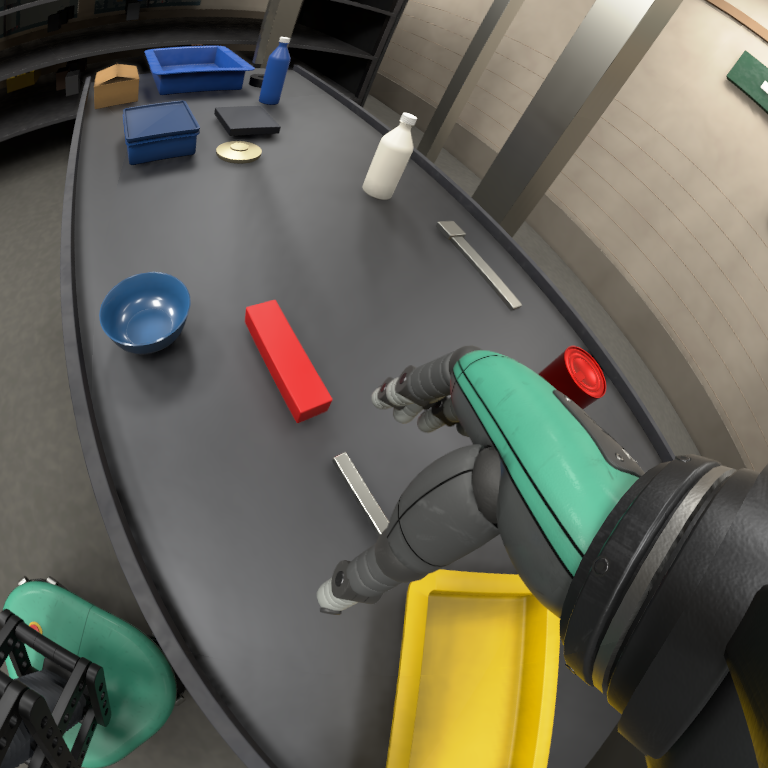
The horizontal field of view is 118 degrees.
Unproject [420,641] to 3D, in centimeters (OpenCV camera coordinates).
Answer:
(3.7, 25.9, 31.1)

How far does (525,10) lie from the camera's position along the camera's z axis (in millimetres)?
2046

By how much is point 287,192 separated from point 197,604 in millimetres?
733

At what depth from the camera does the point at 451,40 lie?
2781 millimetres

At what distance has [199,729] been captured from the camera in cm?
68.2

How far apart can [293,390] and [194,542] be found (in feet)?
0.685

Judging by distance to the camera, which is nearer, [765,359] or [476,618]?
[476,618]

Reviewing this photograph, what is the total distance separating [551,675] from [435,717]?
0.149 m

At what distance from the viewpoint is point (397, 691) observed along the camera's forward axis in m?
0.276

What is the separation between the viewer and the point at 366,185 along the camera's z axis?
763 mm

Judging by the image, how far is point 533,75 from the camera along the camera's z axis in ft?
7.864

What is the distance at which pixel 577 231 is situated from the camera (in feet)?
9.137

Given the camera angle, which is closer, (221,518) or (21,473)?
(221,518)

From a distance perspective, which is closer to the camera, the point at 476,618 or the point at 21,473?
the point at 476,618

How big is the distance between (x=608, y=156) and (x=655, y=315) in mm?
1388

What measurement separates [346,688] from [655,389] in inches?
127.50

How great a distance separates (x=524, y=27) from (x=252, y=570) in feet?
13.966

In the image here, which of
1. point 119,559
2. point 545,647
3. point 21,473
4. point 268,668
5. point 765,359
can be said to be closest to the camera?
point 119,559

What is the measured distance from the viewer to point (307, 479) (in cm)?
41.4

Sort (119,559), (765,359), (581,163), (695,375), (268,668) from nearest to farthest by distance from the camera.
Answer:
(119,559), (268,668), (765,359), (695,375), (581,163)

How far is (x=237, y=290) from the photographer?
0.515m

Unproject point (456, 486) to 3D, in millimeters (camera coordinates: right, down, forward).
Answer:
(19, 27, 95)

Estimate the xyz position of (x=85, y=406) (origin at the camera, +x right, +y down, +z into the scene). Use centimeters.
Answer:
(-33.5, 2.5, 32.3)
